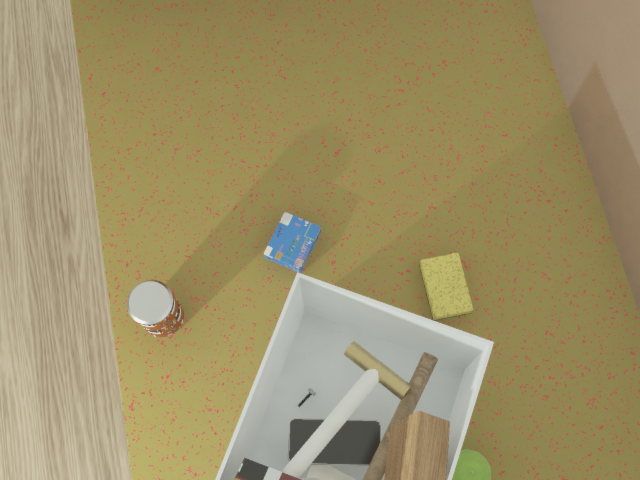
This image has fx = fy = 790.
camera to the box seen at x=292, y=242 distance pls Approximately 1.39 meters.
What's the distance to the phone seen at x=344, y=445 from the camera position? Approximately 1.24 meters.
I want to know how far the can seen at x=155, y=308 is from the camera. Approximately 1.27 meters.
the depth at point x=468, y=377? Approximately 1.24 meters.
